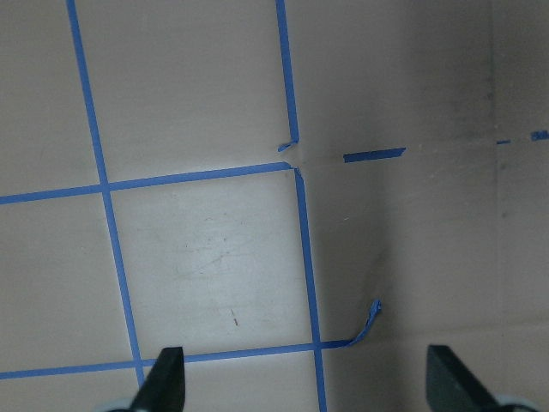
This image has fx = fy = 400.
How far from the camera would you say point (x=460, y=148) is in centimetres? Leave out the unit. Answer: 47.8
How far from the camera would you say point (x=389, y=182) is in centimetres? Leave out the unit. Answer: 48.7
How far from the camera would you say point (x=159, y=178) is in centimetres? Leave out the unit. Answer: 49.1
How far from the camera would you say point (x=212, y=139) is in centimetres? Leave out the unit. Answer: 48.3
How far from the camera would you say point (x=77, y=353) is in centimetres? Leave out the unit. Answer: 53.4
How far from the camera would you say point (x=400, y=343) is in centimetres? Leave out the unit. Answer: 52.1
